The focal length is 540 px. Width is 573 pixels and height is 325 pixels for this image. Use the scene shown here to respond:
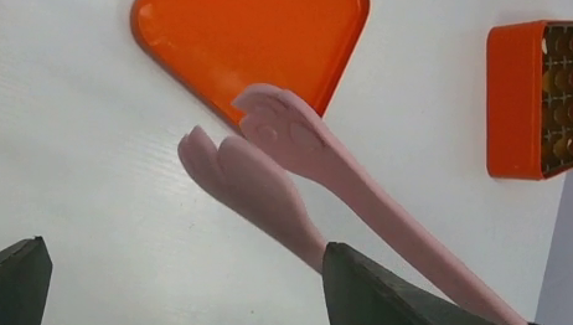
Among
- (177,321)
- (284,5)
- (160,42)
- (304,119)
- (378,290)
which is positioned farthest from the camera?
(284,5)

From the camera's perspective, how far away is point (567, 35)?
712mm

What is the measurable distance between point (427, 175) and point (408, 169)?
37 millimetres

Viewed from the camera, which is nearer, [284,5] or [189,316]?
[189,316]

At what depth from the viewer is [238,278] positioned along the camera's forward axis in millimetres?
423

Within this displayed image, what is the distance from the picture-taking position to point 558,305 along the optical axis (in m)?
0.862

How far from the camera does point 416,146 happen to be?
1.940 feet

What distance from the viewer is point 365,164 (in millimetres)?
531

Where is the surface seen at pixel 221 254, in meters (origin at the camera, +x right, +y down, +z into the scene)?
(-0.051, 0.071, 0.410)

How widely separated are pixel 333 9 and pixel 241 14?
0.105 meters

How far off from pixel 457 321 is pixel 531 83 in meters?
0.619

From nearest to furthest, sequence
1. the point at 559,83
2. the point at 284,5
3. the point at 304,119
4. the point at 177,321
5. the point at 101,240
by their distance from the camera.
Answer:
the point at 304,119, the point at 101,240, the point at 177,321, the point at 284,5, the point at 559,83

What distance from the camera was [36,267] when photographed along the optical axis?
13.0 centimetres

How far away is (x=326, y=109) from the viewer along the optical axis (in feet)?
1.567

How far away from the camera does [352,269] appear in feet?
0.405

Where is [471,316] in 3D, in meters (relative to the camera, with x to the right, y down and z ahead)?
(0.031, 0.027, 0.096)

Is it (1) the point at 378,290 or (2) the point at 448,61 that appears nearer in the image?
(1) the point at 378,290

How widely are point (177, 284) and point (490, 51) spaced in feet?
1.596

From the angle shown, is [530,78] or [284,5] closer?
[284,5]

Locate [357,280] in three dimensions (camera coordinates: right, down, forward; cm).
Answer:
(1.5, 2.6, 12.0)

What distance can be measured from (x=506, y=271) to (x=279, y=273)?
430 mm

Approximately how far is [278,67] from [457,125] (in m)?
0.288

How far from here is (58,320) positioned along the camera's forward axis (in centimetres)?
31.8
